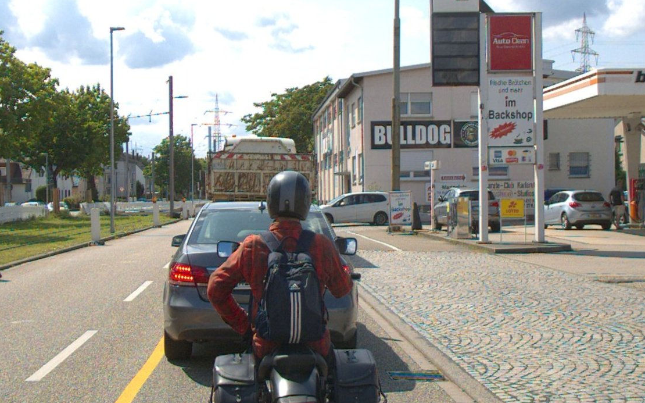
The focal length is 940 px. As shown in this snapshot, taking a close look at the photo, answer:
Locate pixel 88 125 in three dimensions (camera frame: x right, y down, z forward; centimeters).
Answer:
(-1839, -570, 7306)

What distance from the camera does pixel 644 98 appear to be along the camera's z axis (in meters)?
31.2

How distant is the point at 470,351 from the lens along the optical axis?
929cm

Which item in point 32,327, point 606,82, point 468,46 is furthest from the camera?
point 606,82

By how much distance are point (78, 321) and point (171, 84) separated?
59289mm

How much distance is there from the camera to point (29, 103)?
5760cm

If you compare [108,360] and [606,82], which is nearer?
[108,360]

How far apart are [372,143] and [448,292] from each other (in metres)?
35.4

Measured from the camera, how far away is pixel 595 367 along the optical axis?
8285 mm

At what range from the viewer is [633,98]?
31.2 metres

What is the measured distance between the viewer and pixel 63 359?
8944mm

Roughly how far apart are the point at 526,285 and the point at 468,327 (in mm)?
4527

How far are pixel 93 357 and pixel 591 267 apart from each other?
12116mm

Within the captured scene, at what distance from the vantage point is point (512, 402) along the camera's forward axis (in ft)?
23.2

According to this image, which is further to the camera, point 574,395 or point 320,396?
point 574,395

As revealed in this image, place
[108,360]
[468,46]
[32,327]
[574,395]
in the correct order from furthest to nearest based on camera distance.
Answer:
[468,46]
[32,327]
[108,360]
[574,395]

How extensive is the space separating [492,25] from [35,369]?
19.9 m

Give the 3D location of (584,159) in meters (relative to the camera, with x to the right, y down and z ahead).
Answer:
(16.76, -2.60, 61.03)

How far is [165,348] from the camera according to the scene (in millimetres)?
9515

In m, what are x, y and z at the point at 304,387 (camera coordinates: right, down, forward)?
(-0.09, 0.84, 4.47)

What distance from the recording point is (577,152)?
200ft

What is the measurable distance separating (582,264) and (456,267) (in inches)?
109

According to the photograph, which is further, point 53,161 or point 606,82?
point 53,161
